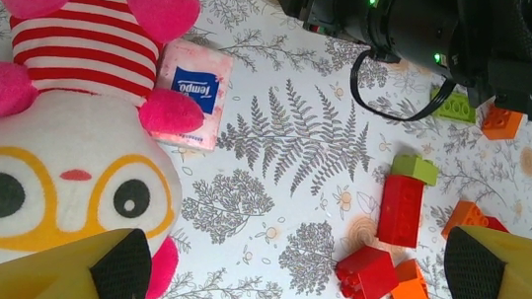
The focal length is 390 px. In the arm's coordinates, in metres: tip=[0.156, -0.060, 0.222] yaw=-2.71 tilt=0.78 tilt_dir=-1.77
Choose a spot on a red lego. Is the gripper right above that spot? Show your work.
Red lego: at (366, 273)
Going straight down, the gripper lands at: (165, 199)
Offset right in the picture: about 0.174 m
Offset up in the picture: about -0.072 m
Picture right, in the arm's axes = (cos(yaw), sin(yaw)) = (cos(-2.71), sin(-2.71)) = (-0.908, -0.418)
Picture up, in the arm's axes = (-sin(yaw), cos(yaw)) = (0.418, -0.908)
Move = offset right * picture right + offset up * picture up = 0.174 * (-0.908, -0.418) + (-0.072) * (0.418, -0.908) = (-0.188, -0.007) m
Target = tip + move = (0.156, -0.060) + (-0.188, -0.007) = (-0.032, -0.067) m
Distance to move = sqrt((-0.188)^2 + (-0.007)^2) = 0.188 m
Lined up (within 0.02 m)? 0.188 >= 0.02, so no
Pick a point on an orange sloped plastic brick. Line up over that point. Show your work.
Orange sloped plastic brick: at (410, 296)
Going straight down, the gripper lands at: (165, 199)
Offset right in the picture: about 0.232 m
Offset up in the picture: about -0.104 m
Picture right, in the arm's axes = (cos(yaw), sin(yaw)) = (cos(-2.71), sin(-2.71)) = (-0.908, -0.418)
Picture up, in the arm's axes = (-sin(yaw), cos(yaw)) = (0.418, -0.908)
Move = offset right * picture right + offset up * picture up = 0.232 * (-0.908, -0.418) + (-0.104) * (0.418, -0.908) = (-0.254, -0.003) m
Target = tip + move = (0.156, -0.060) + (-0.254, -0.003) = (-0.098, -0.063) m
Distance to move = sqrt((-0.254)^2 + (-0.003)^2) = 0.254 m
Lined up to begin with (within 0.02 m)? 0.254 >= 0.02, so no
